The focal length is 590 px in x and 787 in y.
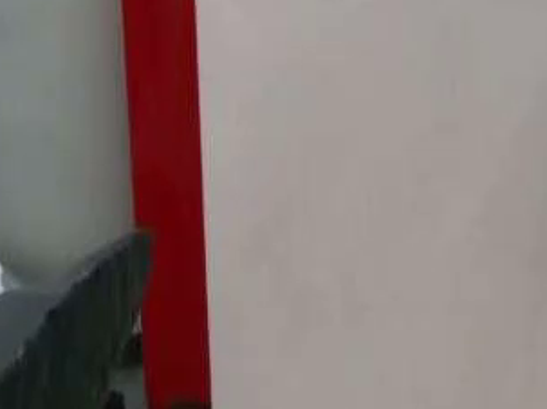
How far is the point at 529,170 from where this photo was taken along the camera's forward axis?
0.501 metres

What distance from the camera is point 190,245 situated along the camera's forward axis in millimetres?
792

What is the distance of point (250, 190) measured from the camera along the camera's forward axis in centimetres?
59.7

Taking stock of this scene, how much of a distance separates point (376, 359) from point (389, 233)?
0.104 metres

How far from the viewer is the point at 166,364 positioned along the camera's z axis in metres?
0.848

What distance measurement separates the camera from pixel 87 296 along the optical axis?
4.18 inches

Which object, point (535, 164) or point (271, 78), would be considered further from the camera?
point (271, 78)

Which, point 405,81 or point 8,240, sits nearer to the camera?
point 405,81

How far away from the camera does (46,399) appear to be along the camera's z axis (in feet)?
0.306

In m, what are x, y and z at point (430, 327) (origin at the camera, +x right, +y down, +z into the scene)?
(0.157, 0.091, 0.563)

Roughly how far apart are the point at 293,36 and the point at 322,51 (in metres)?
0.029

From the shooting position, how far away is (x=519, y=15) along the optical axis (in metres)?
0.480

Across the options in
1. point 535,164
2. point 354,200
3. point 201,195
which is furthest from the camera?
point 201,195

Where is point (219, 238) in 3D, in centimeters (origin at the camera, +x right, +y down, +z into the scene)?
(-5.4, 2.7, 62.1)

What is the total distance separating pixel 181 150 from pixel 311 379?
288mm

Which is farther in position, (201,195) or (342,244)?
(201,195)

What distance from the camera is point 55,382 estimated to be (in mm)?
96

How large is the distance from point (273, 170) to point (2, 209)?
1.713 feet

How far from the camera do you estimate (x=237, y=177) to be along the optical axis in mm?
599

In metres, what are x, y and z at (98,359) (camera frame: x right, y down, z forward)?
(-0.031, 0.021, 0.109)

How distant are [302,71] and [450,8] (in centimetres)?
14.1

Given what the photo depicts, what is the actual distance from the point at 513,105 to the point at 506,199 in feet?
0.210

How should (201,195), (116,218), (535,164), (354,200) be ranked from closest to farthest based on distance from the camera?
1. (535,164)
2. (354,200)
3. (201,195)
4. (116,218)
